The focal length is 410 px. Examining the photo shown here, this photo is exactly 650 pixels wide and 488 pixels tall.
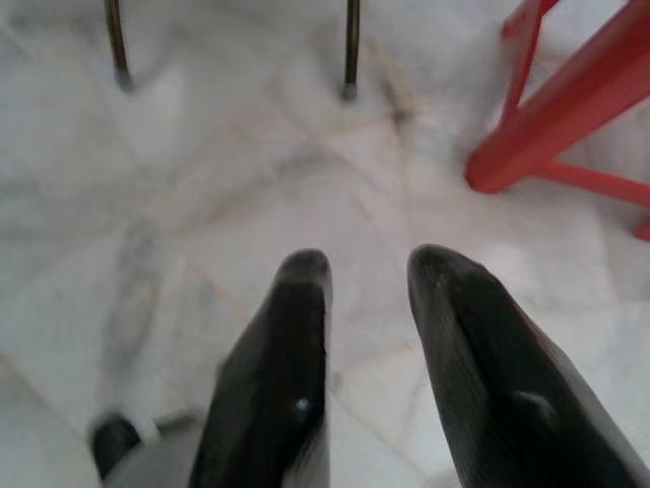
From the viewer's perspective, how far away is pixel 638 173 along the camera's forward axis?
72.4 centimetres

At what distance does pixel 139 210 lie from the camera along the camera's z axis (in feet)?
2.25

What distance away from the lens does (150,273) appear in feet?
2.18

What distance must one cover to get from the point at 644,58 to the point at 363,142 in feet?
1.33

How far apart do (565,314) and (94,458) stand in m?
0.76

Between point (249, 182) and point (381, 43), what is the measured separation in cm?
35.9

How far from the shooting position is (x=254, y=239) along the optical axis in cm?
67.4

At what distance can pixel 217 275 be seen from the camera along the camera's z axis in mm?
663

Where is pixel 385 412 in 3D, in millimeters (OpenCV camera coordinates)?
(95, 259, 626)

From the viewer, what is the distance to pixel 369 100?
0.72 meters

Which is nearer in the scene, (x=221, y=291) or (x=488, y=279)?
(x=488, y=279)

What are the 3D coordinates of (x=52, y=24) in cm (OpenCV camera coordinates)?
(-53.6, -43.2, 81.3)

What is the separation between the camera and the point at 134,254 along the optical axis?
0.67 m

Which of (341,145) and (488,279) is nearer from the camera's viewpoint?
(488,279)

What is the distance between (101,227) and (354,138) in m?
0.45

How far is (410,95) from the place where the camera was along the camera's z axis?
0.73 metres

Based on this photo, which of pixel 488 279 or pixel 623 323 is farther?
pixel 623 323

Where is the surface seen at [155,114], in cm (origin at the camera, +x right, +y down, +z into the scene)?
(-30.8, -23.6, 75.5)

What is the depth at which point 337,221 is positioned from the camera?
680mm

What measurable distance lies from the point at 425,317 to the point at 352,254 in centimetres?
58.4

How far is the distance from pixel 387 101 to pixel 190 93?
37.2 cm
